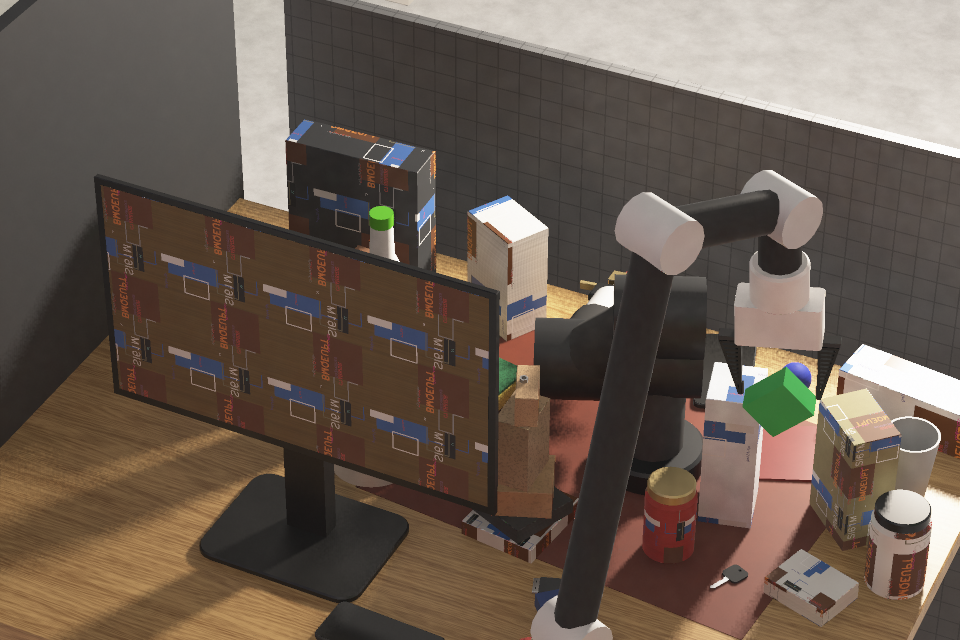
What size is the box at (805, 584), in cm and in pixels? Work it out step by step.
Real size ~ 9.4 cm
Edge pixels: (777, 567), (844, 607)
Size in the image = sqrt((844 - 777)**2 + (607 - 567)**2) = 78 px
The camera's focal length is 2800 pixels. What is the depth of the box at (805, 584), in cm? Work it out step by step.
Depth = focal length * real size / size in the image = 2800 * 9.4 / 78 = 337.4 cm
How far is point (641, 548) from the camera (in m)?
3.415
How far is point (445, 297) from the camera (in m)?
3.093
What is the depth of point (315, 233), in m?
3.703
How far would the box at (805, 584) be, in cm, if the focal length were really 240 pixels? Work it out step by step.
Depth = focal length * real size / size in the image = 240 * 9.4 / 78 = 28.9 cm
